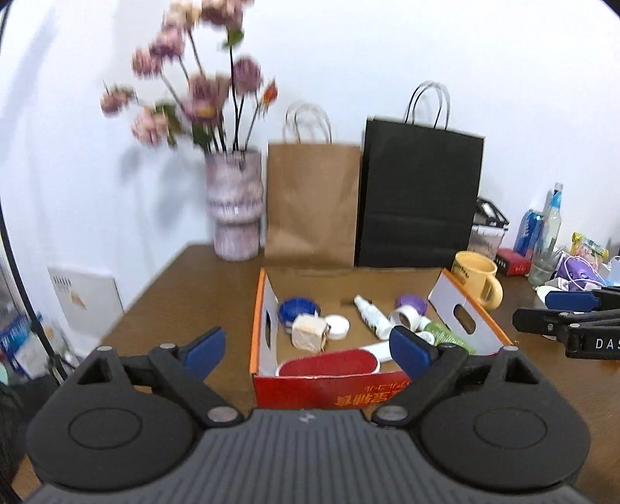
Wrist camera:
Operator: Tell me the distance between the camera and the point at column 527, row 315. [inches] Tell me briefly.
Robot: It's roughly 6.4 inches from the lens.
Operator: Range to the point at column 449, row 370? [inches] Tell me briefly.
Robot: Estimated at 3.1 inches.
Operator: Tell me the distance between the camera and the point at column 531, row 373. [inches] Tell me briefly.
Robot: About 2.7 inches.
